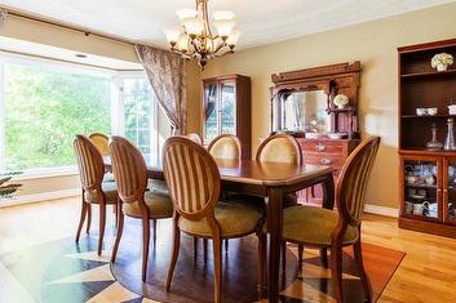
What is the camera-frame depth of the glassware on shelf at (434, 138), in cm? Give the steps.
Opposite edges: (435, 124), (428, 149)
Actual size across the line of sight ≈ 27.8 cm
Size in the image = sqrt((435 - 428)^2 + (149 - 124)^2) = 26 px
Focal length ≈ 300 px
Distance from the camera = focal length * actual size / size in the image = 300 * 27.8 / 26 = 320.8 cm
